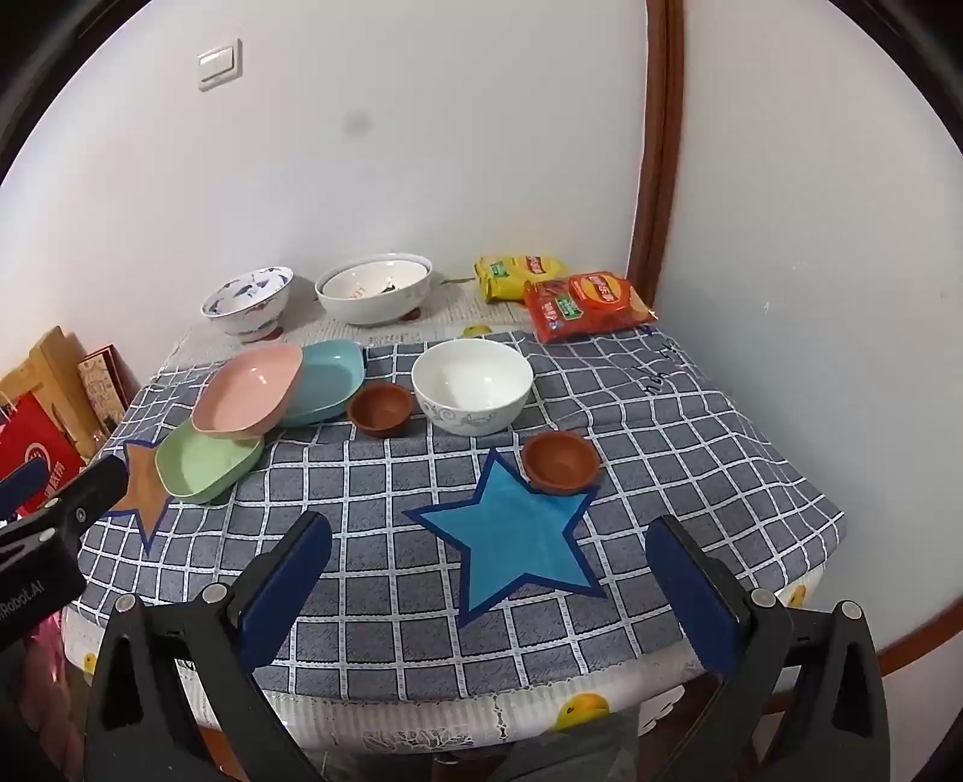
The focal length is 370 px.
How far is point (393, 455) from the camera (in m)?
0.359
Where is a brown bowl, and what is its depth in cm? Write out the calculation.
Position in the image: (560, 462)
Edge pixels: (522, 462), (599, 462)
Span in the image = 599 - 522 = 77 px
Actual span ≈ 7.2 cm
Distance = focal length × actual span / span in the image = 370 × 7.2 / 77 = 34.6 cm
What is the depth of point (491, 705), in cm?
20.1
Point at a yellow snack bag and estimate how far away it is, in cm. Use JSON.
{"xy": [503, 278], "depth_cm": 58.4}
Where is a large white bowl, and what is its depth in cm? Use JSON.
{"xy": [383, 302], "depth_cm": 50.2}
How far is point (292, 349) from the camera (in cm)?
39.9
